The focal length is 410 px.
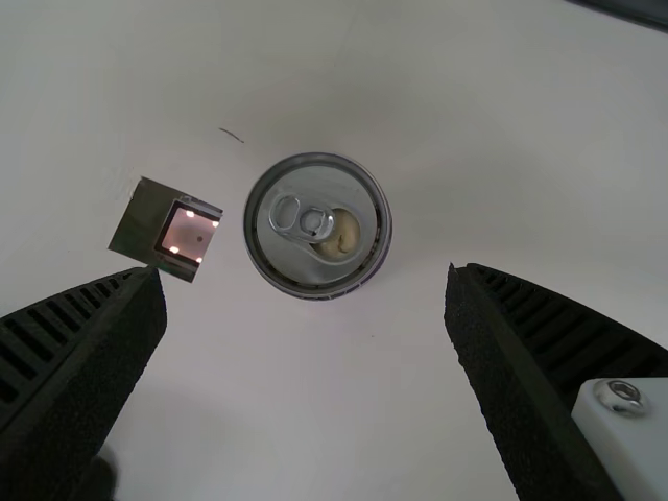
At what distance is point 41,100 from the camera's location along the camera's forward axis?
12.81 inches

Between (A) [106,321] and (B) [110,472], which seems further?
(B) [110,472]

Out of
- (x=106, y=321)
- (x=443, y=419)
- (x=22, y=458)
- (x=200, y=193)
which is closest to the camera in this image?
(x=22, y=458)

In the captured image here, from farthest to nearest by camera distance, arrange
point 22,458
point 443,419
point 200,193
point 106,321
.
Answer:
point 200,193 > point 443,419 > point 106,321 > point 22,458

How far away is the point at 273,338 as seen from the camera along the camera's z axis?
299 millimetres

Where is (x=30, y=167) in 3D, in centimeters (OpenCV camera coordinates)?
(-24.0, -6.5, 32.0)

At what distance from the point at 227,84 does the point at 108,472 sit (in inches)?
11.94

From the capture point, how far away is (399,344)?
295mm

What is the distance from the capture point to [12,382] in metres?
0.068

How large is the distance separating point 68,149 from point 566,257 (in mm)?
389

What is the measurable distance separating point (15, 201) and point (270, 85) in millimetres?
220

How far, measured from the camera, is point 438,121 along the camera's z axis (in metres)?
0.312

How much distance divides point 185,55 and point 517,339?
1.104 ft

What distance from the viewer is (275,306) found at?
30.1cm

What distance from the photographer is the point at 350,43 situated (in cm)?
32.1

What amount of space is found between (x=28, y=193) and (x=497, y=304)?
1.184 feet

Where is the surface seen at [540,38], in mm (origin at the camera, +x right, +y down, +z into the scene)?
(160, -165, 317)

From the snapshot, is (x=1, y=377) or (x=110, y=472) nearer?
(x=1, y=377)

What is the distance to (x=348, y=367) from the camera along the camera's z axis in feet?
0.966

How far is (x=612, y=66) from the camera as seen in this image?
0.312 meters

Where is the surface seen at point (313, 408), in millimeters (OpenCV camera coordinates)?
(-15, 113, 292)

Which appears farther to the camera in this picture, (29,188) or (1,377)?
(29,188)

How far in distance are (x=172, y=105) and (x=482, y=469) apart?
35.4 cm
